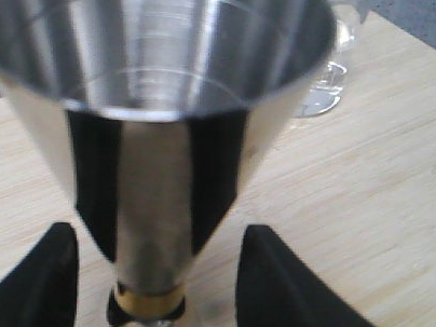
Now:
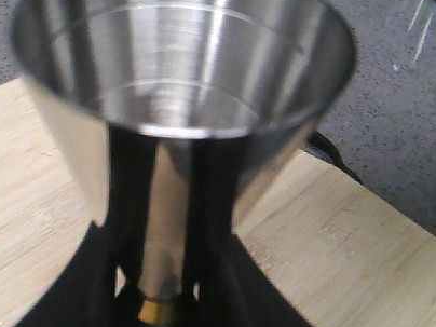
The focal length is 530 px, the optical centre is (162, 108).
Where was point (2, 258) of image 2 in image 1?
hidden
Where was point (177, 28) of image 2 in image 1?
moved
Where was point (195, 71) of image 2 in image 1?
moved
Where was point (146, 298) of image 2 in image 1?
on the gripper
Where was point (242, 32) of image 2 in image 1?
moved
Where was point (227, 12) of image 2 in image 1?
moved
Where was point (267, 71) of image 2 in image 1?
moved
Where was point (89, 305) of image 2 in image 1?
on the gripper
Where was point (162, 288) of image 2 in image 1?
on the gripper
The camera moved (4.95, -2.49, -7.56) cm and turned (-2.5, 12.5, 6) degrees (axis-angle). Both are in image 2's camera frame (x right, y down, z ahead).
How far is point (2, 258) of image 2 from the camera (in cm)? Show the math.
Same point in image 1: hidden, so can't triangulate
Depth by eye ~ 24.8 cm
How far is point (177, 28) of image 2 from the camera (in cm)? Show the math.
Same point in image 1: it moved, so can't triangulate
Depth by eye ~ 11.0 cm
